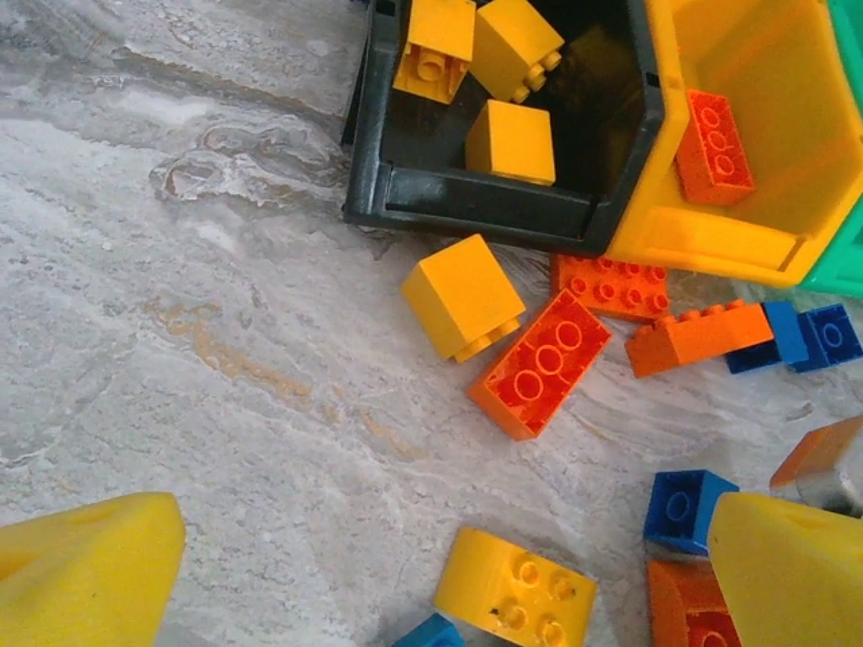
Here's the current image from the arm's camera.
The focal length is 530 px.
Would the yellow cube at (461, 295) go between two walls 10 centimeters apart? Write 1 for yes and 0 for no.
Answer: 1
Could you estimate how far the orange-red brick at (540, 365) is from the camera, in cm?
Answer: About 22.6 centimeters.
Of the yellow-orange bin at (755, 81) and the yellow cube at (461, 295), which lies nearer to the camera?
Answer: The yellow cube.
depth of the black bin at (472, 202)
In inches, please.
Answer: About 8.7 inches.
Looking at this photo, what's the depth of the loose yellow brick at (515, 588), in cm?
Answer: About 19.7 centimeters.
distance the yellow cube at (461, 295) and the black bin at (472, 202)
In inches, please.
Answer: About 1.6 inches.
